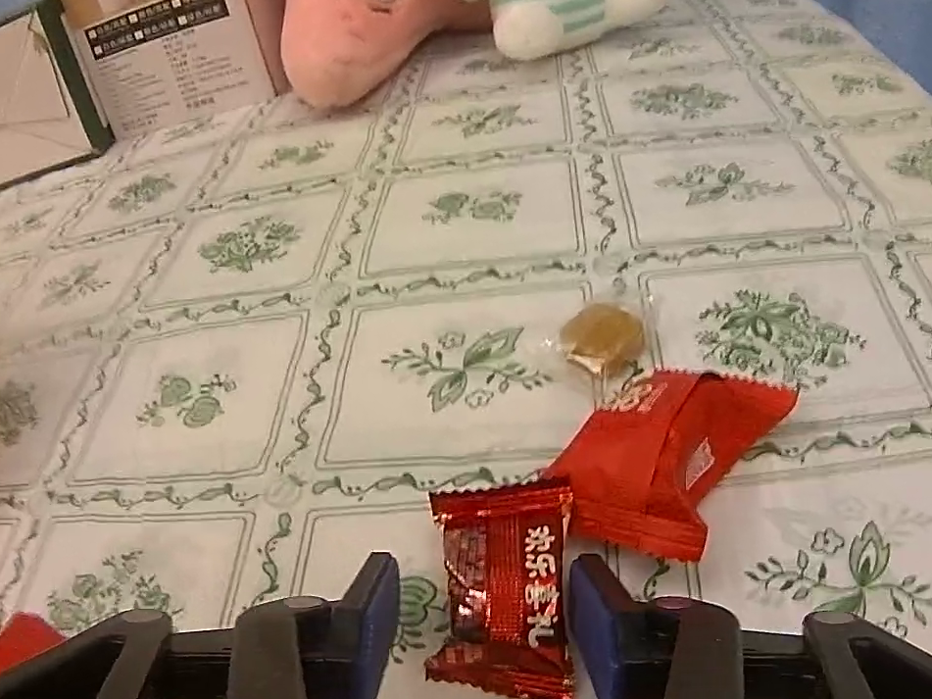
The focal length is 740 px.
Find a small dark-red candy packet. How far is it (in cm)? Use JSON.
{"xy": [507, 580], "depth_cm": 16.0}
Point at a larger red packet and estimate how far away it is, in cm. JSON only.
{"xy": [655, 462], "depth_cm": 16.4}
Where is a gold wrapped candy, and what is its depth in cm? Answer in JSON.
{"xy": [601, 332], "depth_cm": 22.2}
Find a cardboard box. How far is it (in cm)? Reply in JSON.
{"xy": [159, 1], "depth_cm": 39.8}
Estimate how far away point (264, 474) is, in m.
0.216
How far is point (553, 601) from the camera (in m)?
0.156
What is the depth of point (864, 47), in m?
0.360
